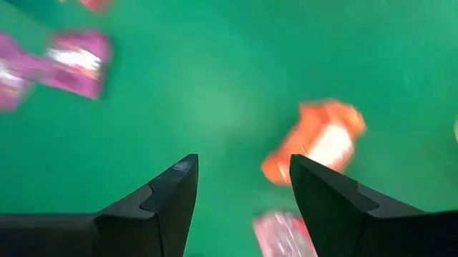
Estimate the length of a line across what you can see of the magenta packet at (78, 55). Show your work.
Physical size ≈ 6.7 cm
Edges: (68, 90), (86, 31)
Size in pixels = √((86 - 68)² + (90 - 31)²) = 62 px
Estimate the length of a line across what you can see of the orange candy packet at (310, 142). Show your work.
Physical size ≈ 5.4 cm
Edges: (291, 130), (346, 165)
Size in pixels = √((346 - 291)² + (165 - 130)²) = 65 px
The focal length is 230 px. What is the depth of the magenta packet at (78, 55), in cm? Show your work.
Depth = focal length · physical size / size in pixels = 230 · 6.7 / 62 = 24.9 cm
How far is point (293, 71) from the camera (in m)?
0.199
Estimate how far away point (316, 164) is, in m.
0.093
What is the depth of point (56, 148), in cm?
26.3
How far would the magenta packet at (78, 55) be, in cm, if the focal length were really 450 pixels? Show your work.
Depth = focal length · physical size / size in pixels = 450 · 6.7 / 62 = 48.6 cm
